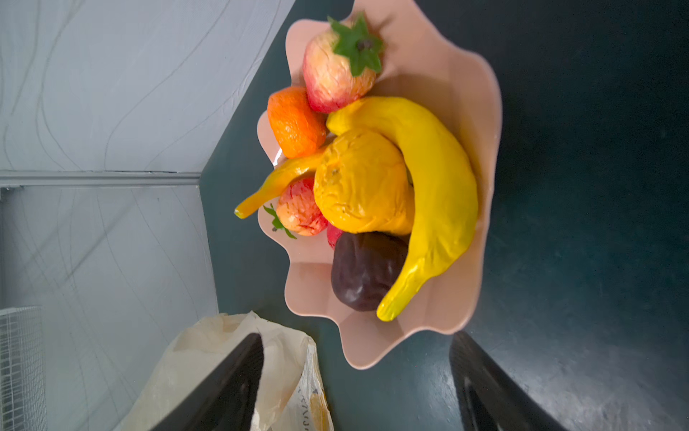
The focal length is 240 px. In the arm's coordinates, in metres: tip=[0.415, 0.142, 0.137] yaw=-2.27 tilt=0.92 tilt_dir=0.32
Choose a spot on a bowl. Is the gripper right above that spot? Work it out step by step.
Bowl: pixel (443, 77)
Spot straight below the gripper: (437, 298)
Error right in the picture ≈ 0.000 m
Error up in the picture ≈ 0.120 m
Picture right, in the arm's axes = (cos(yaw), sin(yaw)) = (cos(-2.27), sin(-2.27)) = (-0.644, -0.765)
Picture up, in the arm's axes = (-sin(yaw), cos(yaw)) = (0.765, -0.644)
Move = error right · picture right + error up · picture up = 0.000 · (-0.644, -0.765) + 0.120 · (0.765, -0.644) = (0.092, -0.077) m
Target = tip + move = (0.415, 0.142) + (0.092, -0.077) = (0.507, 0.065) m
Distance to move = √(0.092² + (-0.077)²) = 0.120 m
Lined up (within 0.02 m)? 0.120 ≥ 0.02, so no
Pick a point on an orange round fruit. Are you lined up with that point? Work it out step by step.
Orange round fruit: pixel (298, 124)
Spot straight below the gripper: (437, 298)
Error right in the picture ≈ -0.121 m
Error up in the picture ≈ 0.115 m
Picture right, in the arm's axes = (cos(yaw), sin(yaw)) = (cos(-2.27), sin(-2.27)) = (-0.644, -0.765)
Picture up, in the arm's axes = (-sin(yaw), cos(yaw)) = (0.765, -0.644)
Move = error right · picture right + error up · picture up = -0.121 · (-0.644, -0.765) + 0.115 · (0.765, -0.644) = (0.166, 0.019) m
Target = tip + move = (0.415, 0.142) + (0.166, 0.019) = (0.581, 0.161) m
Distance to move = √(0.166² + 0.019²) = 0.167 m
Lined up (within 0.02 m)? 0.167 ≥ 0.02, so no
